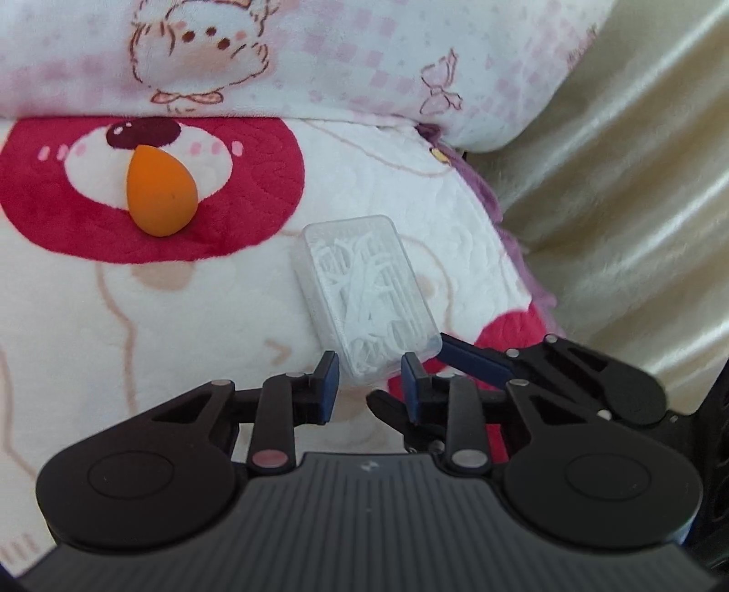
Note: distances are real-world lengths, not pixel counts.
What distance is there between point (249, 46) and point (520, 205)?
57.0 centimetres

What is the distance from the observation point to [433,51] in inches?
9.38

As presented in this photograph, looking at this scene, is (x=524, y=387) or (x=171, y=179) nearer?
(x=524, y=387)

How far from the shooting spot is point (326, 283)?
169mm

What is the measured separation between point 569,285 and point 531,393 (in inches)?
20.50

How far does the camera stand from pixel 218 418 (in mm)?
72

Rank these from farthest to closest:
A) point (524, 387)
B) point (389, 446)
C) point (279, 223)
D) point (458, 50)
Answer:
point (458, 50) → point (279, 223) → point (389, 446) → point (524, 387)

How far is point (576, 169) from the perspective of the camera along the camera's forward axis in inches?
19.89

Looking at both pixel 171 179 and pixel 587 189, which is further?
pixel 587 189

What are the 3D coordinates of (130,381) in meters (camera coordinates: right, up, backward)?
(-0.108, -0.046, -0.122)

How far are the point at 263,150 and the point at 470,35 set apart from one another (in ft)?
0.68

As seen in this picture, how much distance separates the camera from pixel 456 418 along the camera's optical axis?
0.08 metres

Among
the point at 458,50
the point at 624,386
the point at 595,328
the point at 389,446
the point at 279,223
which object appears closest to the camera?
the point at 624,386

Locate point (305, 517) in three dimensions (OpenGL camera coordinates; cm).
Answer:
(-1.0, -3.9, -4.6)

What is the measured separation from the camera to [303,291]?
0.608ft

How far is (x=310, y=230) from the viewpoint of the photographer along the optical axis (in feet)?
0.57

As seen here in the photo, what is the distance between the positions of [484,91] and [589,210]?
1.176 feet

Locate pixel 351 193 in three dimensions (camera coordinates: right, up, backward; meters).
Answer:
(-0.011, 0.062, -0.238)

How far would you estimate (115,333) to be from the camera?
0.416 feet

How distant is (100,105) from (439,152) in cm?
30.6

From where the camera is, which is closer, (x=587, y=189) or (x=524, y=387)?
(x=524, y=387)

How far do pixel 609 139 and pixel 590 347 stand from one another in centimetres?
36.0

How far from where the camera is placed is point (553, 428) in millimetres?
65
